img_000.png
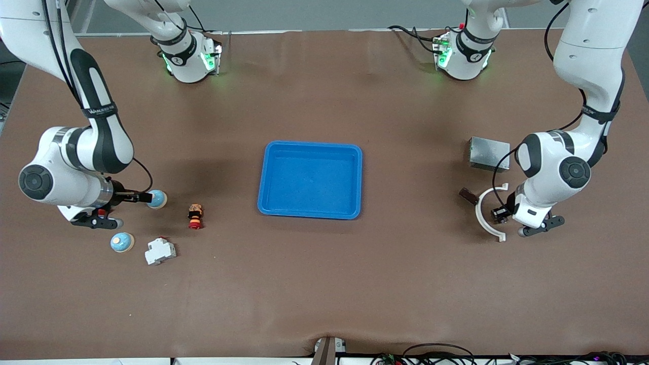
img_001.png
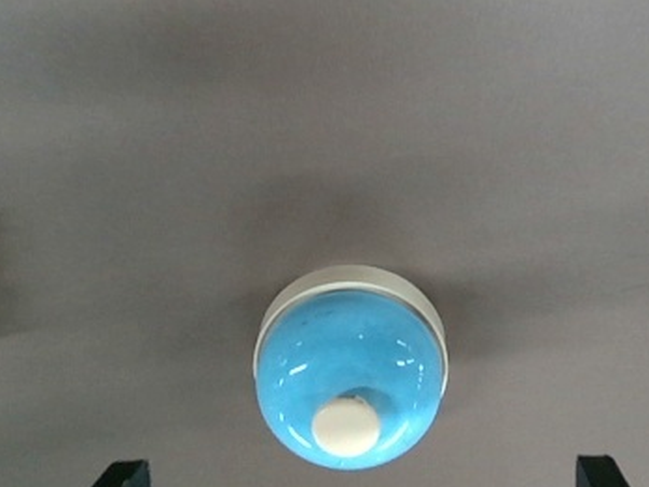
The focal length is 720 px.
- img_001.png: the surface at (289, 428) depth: 21.9 cm
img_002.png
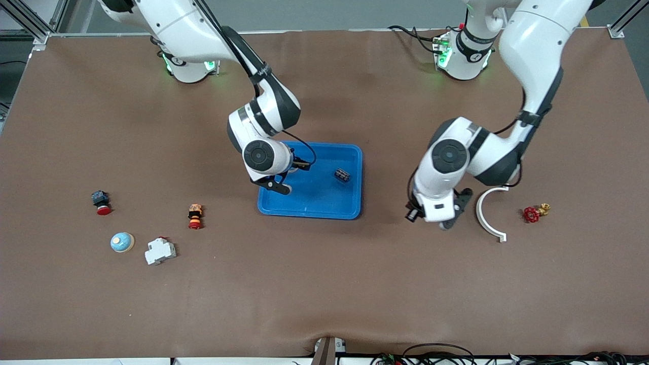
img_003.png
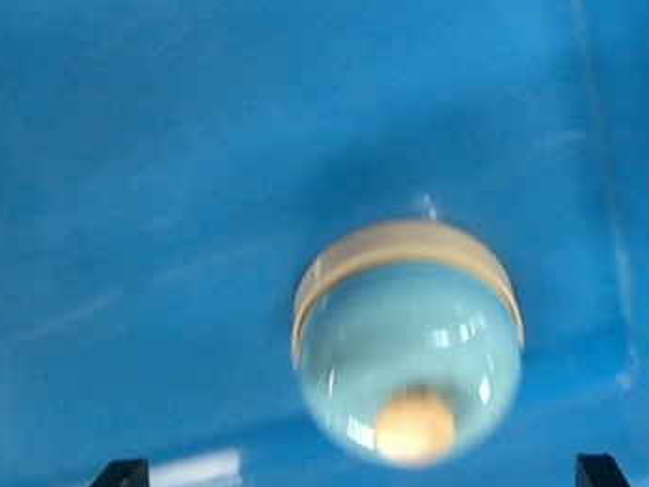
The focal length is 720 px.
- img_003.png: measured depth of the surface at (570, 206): 19.3 cm
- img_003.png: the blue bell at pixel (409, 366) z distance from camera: 17.4 cm
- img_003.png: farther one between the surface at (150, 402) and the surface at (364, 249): The surface at (150, 402)
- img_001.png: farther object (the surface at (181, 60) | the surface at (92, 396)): The surface at (92, 396)
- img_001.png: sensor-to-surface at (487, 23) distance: 20.3 cm
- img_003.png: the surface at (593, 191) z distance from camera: 19.0 cm
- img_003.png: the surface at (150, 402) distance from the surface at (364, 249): 9.1 cm
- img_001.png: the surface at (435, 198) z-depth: 22.5 cm
